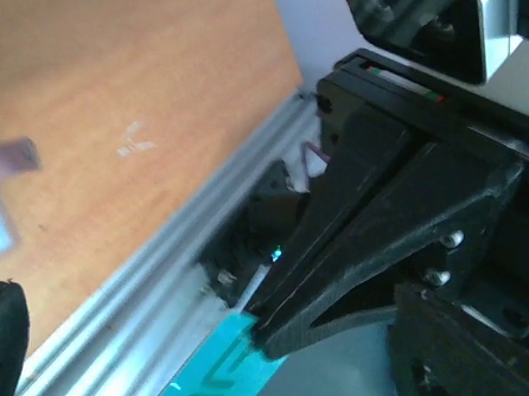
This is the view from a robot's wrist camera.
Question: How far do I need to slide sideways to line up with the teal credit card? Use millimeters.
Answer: right by 6

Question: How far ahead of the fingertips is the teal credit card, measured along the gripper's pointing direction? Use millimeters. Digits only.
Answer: 20

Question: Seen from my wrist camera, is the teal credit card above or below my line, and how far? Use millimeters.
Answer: down by 45

